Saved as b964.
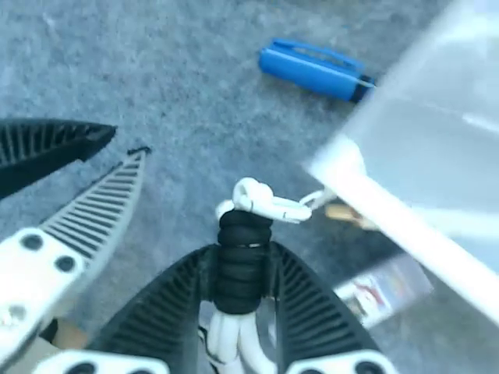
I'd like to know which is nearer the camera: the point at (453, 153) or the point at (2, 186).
The point at (2, 186)
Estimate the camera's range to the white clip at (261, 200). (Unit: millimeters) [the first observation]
Around 118 mm
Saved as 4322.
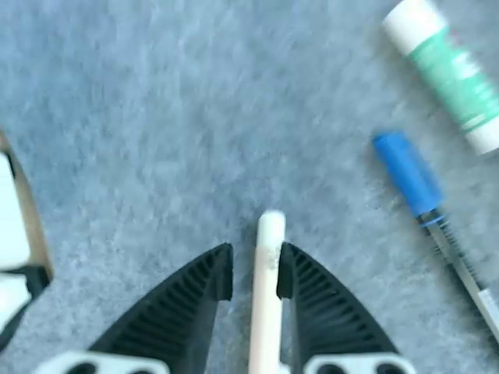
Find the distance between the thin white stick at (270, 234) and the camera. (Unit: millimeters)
Around 149 mm
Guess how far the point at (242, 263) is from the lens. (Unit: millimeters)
Around 153 mm
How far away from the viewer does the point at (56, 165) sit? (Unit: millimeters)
Around 152 mm
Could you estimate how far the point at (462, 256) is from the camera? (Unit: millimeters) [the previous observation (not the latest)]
Around 133 mm
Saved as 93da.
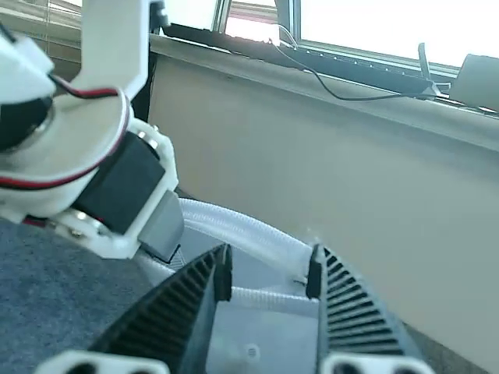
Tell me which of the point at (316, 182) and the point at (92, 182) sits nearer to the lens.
The point at (92, 182)
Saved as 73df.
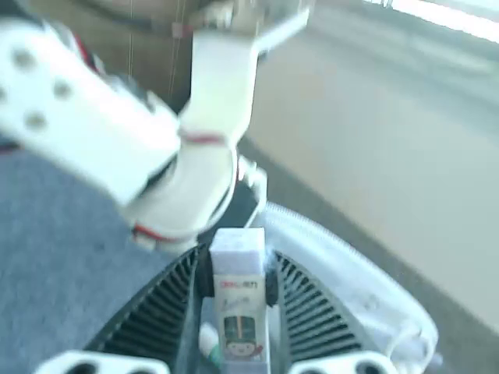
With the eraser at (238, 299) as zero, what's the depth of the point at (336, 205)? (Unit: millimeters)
Around 477 mm
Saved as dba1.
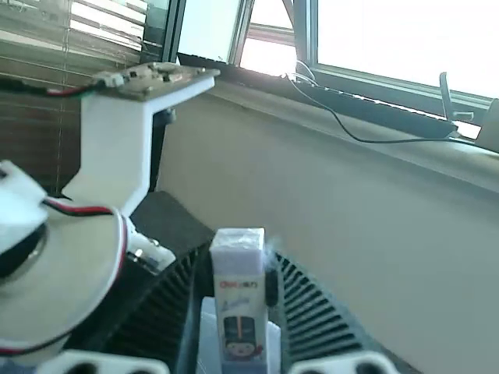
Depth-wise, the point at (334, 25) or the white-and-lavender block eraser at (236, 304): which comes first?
The white-and-lavender block eraser at (236, 304)
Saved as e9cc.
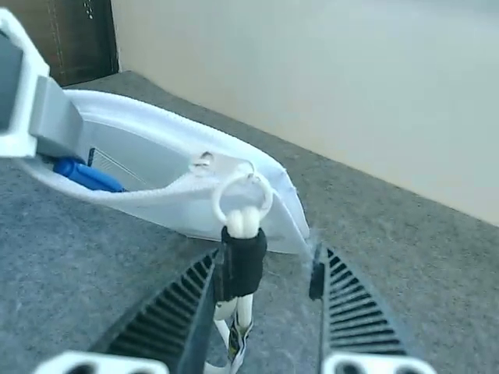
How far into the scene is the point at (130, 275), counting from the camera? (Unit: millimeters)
Around 298 mm
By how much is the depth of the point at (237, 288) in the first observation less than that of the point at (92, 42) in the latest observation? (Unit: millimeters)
526 mm
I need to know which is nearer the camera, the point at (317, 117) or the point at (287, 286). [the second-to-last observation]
The point at (287, 286)
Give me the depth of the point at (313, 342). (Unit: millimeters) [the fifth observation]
Around 82 mm
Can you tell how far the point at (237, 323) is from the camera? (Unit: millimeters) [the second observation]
Around 150 mm
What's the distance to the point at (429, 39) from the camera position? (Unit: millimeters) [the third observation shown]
Around 720 mm
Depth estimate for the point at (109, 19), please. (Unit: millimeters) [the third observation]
Around 134 mm
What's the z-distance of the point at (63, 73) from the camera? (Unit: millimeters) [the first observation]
Around 171 mm
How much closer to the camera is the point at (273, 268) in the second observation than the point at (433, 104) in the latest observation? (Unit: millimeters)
248 mm
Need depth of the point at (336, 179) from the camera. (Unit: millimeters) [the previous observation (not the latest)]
Around 479 mm
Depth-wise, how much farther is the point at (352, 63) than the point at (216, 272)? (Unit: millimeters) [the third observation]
Around 313 mm
